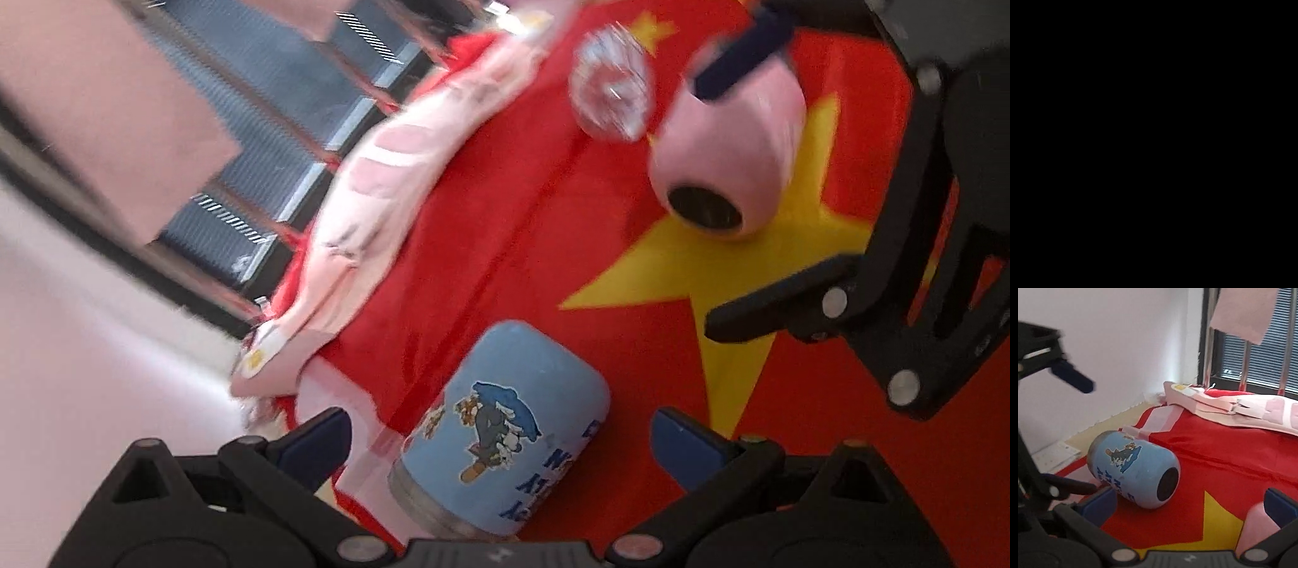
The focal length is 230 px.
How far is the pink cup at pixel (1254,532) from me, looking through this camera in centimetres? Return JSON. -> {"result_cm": 15.7}
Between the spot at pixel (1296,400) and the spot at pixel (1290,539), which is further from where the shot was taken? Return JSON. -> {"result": "spot at pixel (1296,400)"}
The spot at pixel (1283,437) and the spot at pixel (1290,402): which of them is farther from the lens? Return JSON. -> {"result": "spot at pixel (1290,402)"}
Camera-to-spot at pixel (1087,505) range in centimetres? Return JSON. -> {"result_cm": 9.8}
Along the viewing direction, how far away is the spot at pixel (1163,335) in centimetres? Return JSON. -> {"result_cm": 67.9}
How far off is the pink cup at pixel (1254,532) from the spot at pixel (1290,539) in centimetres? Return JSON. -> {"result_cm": 11.8}
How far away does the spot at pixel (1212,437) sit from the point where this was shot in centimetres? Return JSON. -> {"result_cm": 42.2}
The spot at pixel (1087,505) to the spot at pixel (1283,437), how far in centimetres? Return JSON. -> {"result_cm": 42.7}
